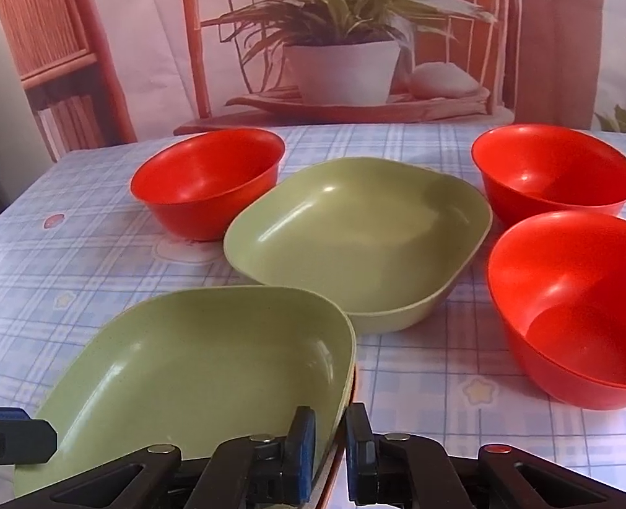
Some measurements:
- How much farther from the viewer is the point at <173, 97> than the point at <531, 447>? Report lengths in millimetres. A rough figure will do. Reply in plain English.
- Compared with the point at <531, 447>, the point at <173, 97> is farther from the lens by 441 millimeters.
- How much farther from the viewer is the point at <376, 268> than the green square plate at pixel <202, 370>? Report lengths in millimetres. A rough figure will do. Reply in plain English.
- Compared with the green square plate at pixel <202, 370>, the point at <376, 268> is farther from the lens by 95 millimeters.
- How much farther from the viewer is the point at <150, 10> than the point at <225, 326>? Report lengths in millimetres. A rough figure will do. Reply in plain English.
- Compared with the point at <225, 326>, the point at <150, 10> is farther from the lens by 336 millimeters.
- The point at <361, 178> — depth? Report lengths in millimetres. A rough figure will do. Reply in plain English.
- In camera coordinates, the point at <361, 178> has a depth of 335 millimeters.
